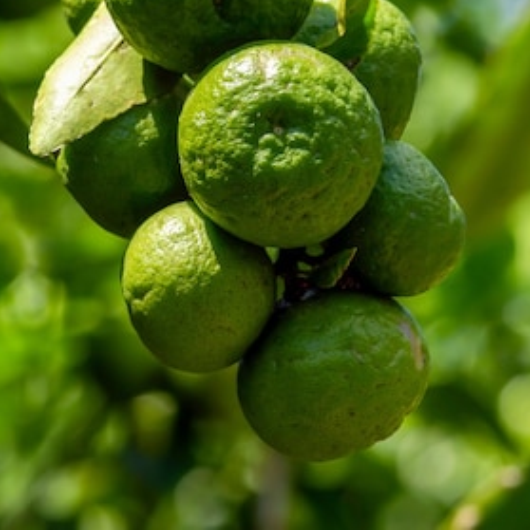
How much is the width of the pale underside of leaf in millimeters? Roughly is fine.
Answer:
19
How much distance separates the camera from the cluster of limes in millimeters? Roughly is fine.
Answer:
461
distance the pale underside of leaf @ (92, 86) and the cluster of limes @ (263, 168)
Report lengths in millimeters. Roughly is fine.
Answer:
51
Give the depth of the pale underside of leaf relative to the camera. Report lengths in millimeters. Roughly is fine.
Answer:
487
